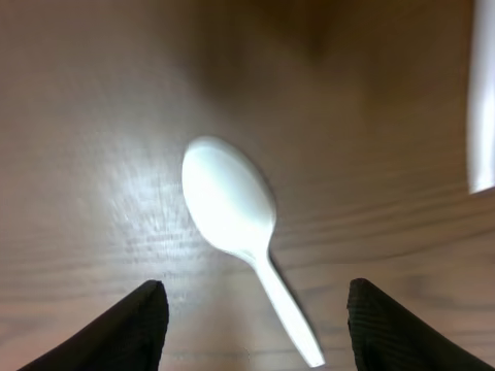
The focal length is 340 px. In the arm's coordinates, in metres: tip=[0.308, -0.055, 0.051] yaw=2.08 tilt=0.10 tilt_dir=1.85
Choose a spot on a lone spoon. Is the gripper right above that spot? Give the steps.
Lone spoon: pixel (229, 201)
Where the gripper would land: (237, 191)
Gap right in the image ≈ -0.004 m
Gap up in the image ≈ -0.005 m
Image right, in the arm's axes = (cos(yaw), sin(yaw)) = (cos(2.08), sin(2.08)) = (-0.487, 0.873)
Image up, in the arm's axes = (-sin(yaw), cos(yaw)) = (-0.873, -0.487)
Move = gap right × image right + gap up × image up = -0.004 × (-0.487, 0.873) + (-0.005) × (-0.873, -0.487) = (0.006, -0.001) m
Goal = tip + move = (0.308, -0.055) + (0.006, -0.001) = (0.314, -0.056) m
Distance to move = √(0.006² + (-0.001)²) = 0.006 m
Lined up (within 0.02 m)? 0.006 < 0.02, so yes
